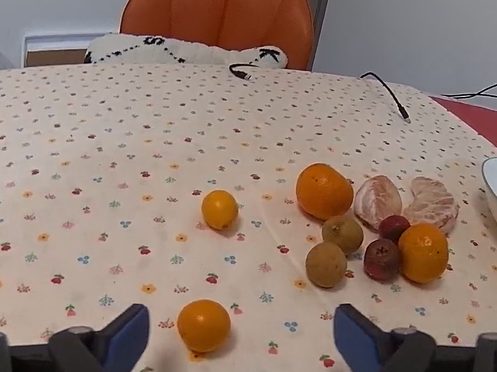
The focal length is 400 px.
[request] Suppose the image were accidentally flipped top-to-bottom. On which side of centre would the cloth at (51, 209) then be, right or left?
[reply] Left.
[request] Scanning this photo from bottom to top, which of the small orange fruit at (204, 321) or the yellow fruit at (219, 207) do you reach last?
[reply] The yellow fruit.
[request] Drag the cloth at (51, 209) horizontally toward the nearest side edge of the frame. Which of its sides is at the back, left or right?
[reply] Right.
